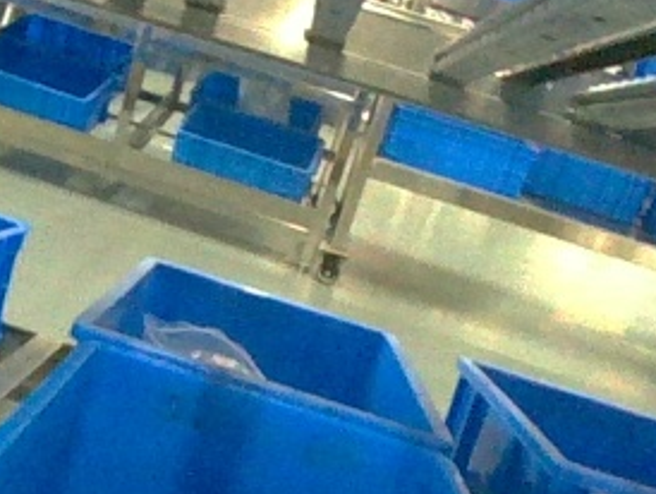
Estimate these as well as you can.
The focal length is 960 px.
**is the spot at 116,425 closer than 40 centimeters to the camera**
no

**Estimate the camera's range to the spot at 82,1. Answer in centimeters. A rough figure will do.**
112 centimeters

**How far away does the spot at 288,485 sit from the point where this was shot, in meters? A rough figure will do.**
0.79 meters

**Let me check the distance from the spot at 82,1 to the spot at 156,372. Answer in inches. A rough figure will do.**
21 inches

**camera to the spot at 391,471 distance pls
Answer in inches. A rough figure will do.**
31 inches

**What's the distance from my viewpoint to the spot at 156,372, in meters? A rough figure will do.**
0.78 meters

